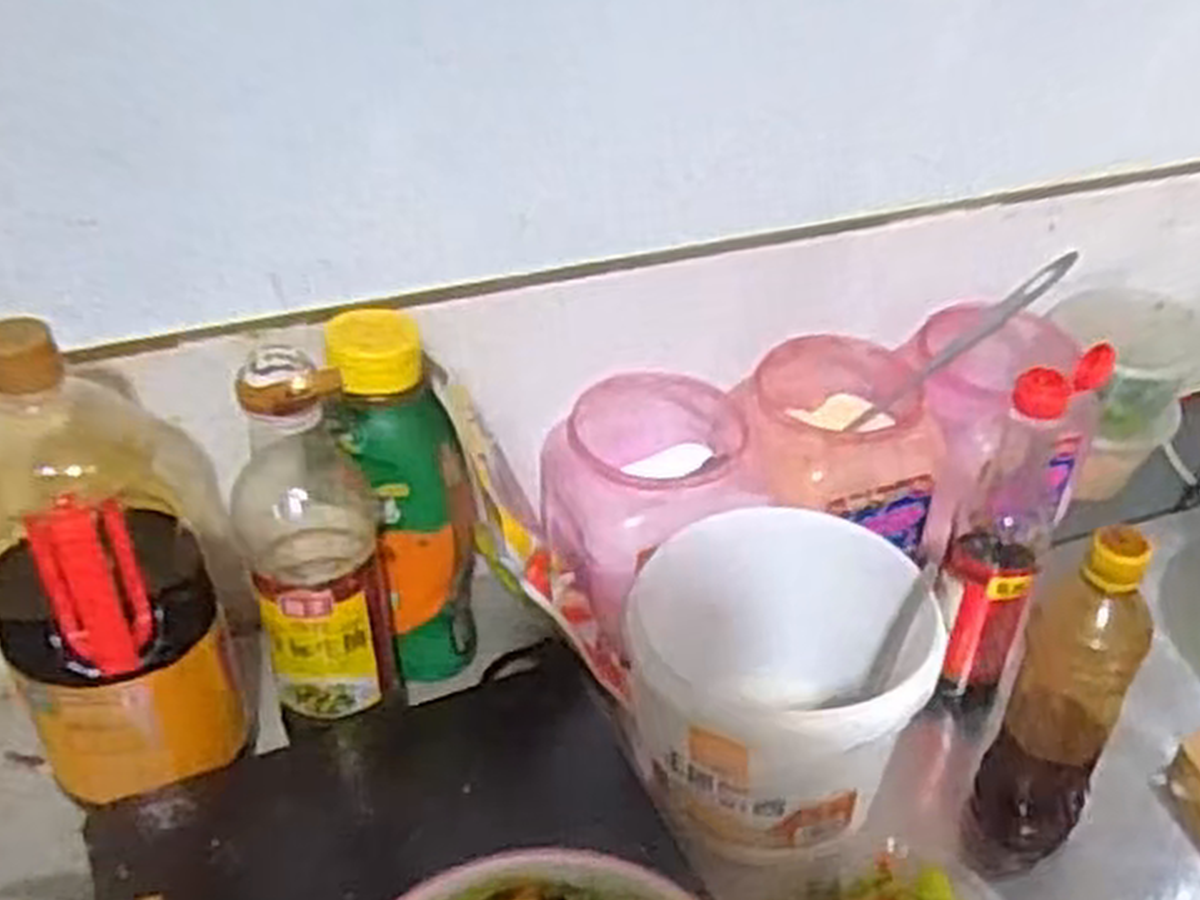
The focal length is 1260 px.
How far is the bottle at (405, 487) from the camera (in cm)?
76.3
